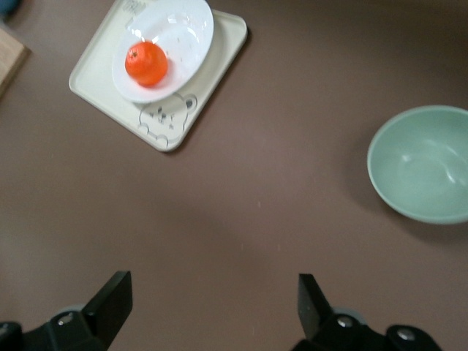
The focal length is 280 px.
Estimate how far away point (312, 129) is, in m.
0.40
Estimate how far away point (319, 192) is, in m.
0.38
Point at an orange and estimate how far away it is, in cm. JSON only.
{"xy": [146, 63], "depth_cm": 49.0}
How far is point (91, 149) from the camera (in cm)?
57.0
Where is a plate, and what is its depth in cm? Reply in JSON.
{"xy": [183, 36], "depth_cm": 54.2}
